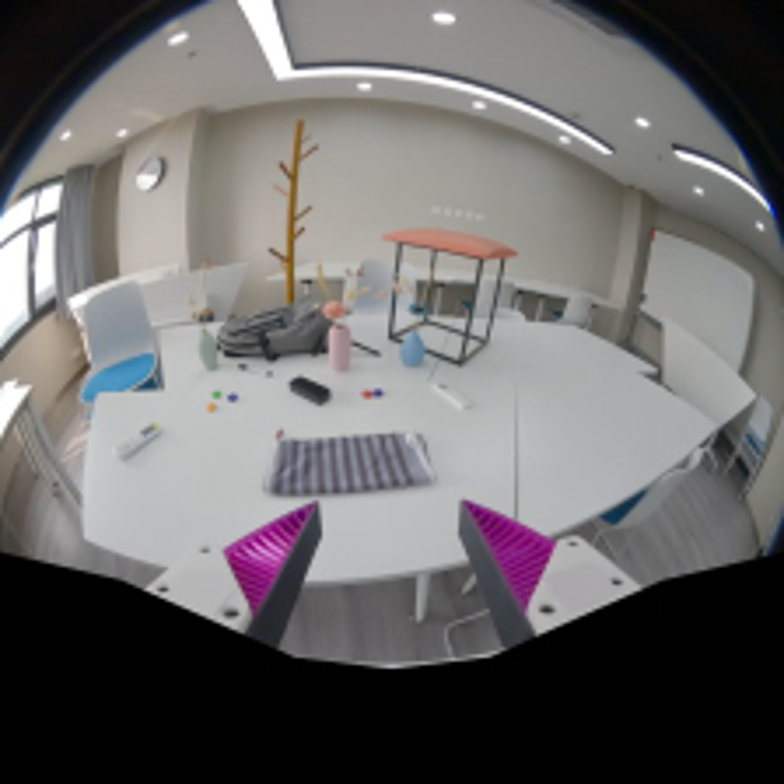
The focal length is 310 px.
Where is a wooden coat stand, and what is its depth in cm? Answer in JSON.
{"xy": [292, 204], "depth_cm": 129.6}
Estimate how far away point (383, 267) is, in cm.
196.7
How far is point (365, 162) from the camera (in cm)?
237.2
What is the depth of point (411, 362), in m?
1.08
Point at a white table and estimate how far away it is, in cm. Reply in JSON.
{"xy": [526, 439], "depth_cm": 79.6}
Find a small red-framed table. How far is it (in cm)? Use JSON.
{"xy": [449, 243], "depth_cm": 90.5}
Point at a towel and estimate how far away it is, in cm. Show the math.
Location: (355, 460)
Edge pixels: (269, 469), (427, 459)
Apparent span = √((427 - 269)² + (469 - 459)²) = 158 px
Actual span ≈ 35.3 cm
Depth = focal length × actual span / apparent span = 310 × 35.3 / 158 = 69.3 cm
